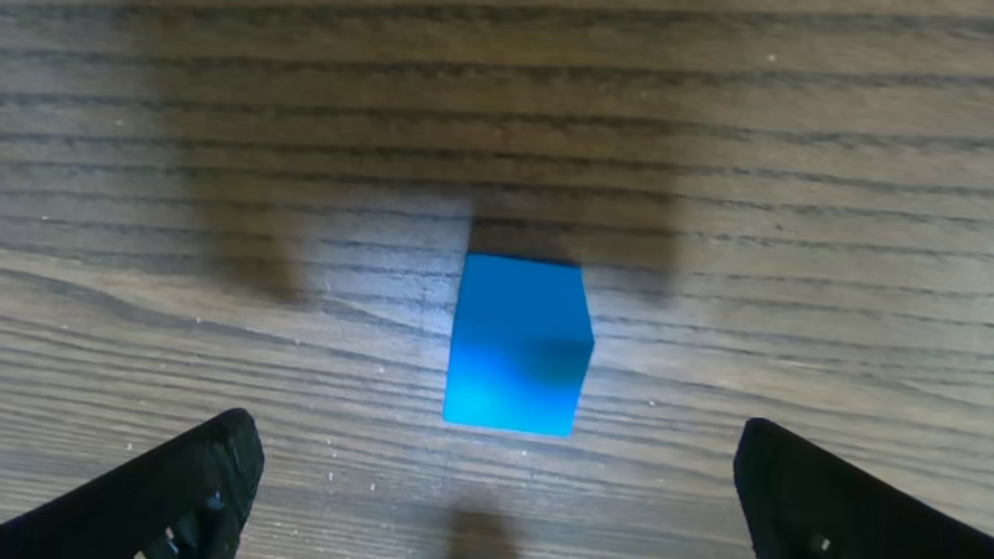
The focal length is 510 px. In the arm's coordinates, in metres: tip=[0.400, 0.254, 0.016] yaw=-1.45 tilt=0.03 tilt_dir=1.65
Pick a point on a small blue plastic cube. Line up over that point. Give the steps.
Small blue plastic cube: pixel (522, 334)
Going straight down, the gripper lands at: (497, 428)
Error right in the picture ~ 0.005 m
Error up in the picture ~ 0.023 m
Picture right, in the arm's axes = (cos(yaw), sin(yaw)) = (cos(-1.45), sin(-1.45)) = (0.121, -0.993)
Picture up, in the arm's axes = (-sin(yaw), cos(yaw)) = (0.993, 0.121)
Move = error right * picture right + error up * picture up = 0.005 * (0.121, -0.993) + 0.023 * (0.993, 0.121) = (0.023, -0.002) m
New position = tip + move = (0.400, 0.254) + (0.023, -0.002) = (0.423, 0.252) m
Length of the move = sqrt(0.023**2 + (-0.002)**2) = 0.023 m
Lined up before moving (within 0.02 m)? 0.023 >= 0.02, so no
